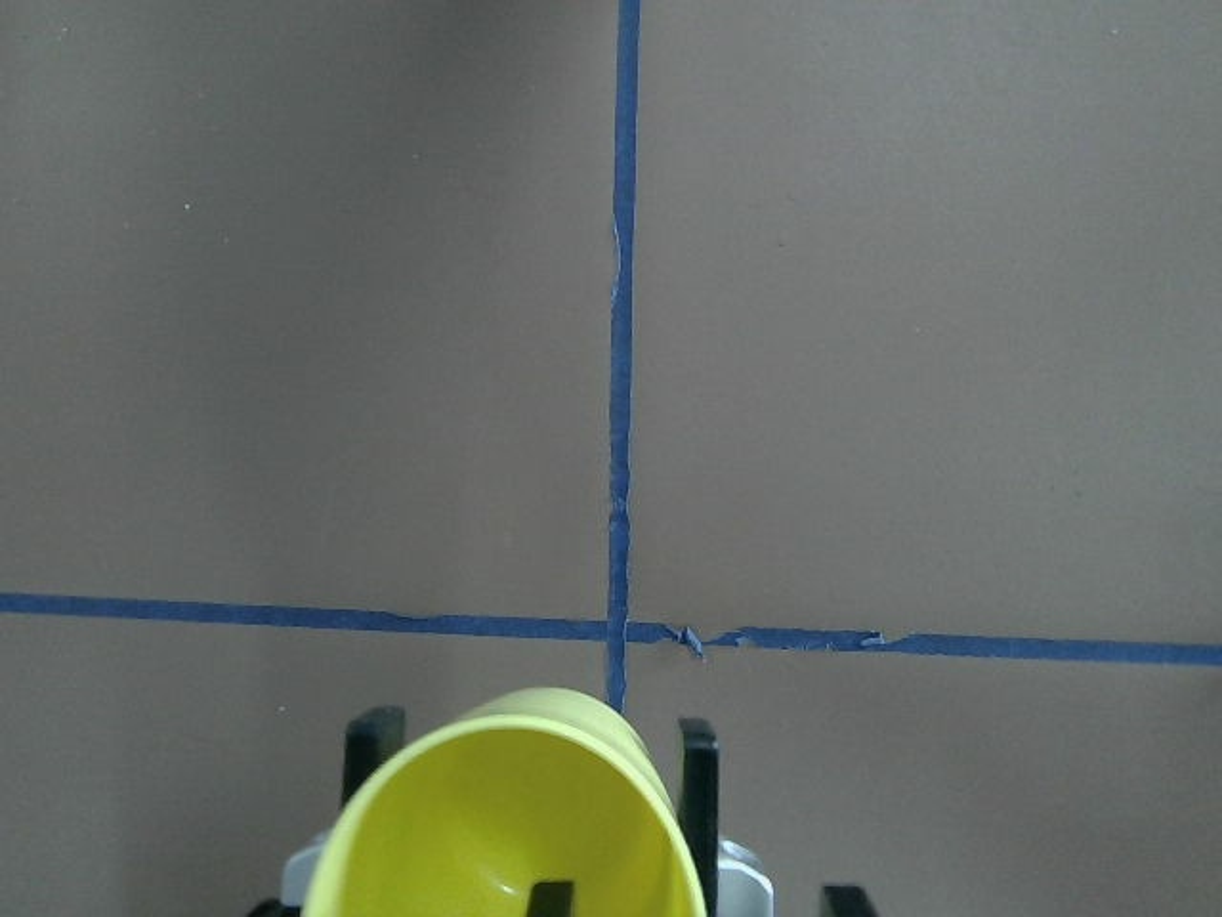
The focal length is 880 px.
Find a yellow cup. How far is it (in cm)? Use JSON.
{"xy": [537, 788], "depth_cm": 21.0}
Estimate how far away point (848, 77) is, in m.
0.410
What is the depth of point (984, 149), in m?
0.407
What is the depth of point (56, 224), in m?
0.437
